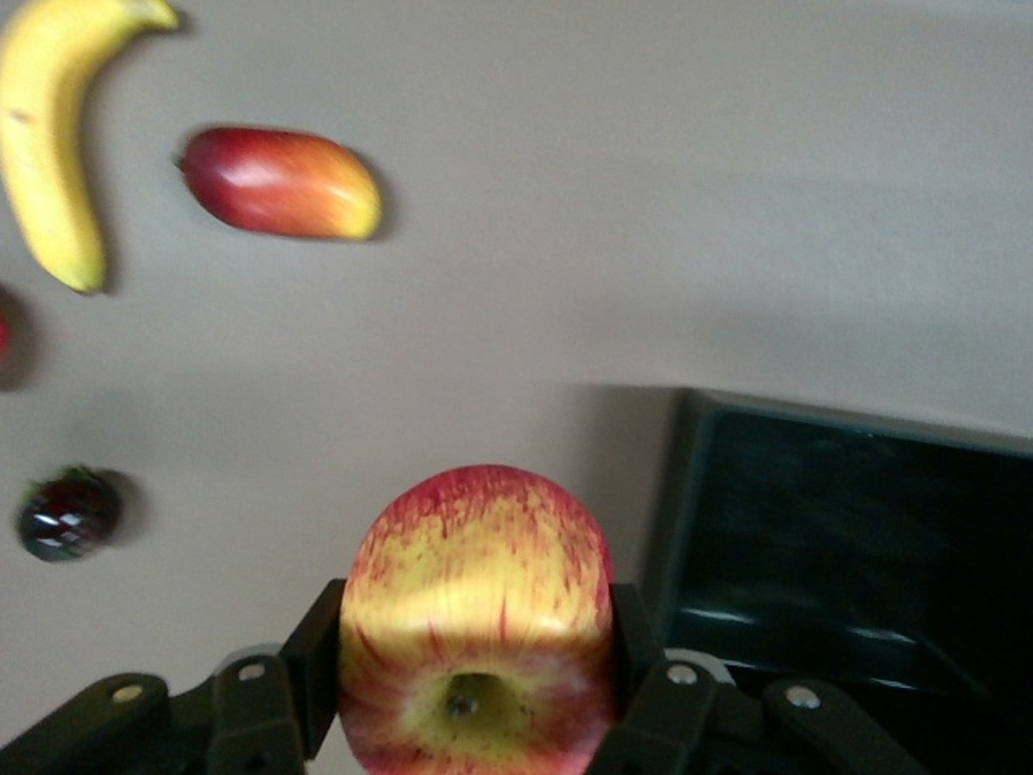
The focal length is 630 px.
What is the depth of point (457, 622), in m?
0.122
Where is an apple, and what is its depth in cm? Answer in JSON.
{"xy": [476, 614], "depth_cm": 12.2}
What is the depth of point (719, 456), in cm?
46.3
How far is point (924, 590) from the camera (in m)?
0.479
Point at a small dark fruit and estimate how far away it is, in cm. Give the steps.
Pixel: (70, 512)
Edges: (49, 479), (87, 552)
Apparent size = sqrt((87 - 49)^2 + (552 - 479)^2) = 82 px
Physical size: about 5.6 cm
Depth = focal length * physical size / apparent size = 630 * 5.6 / 82 = 43.0 cm
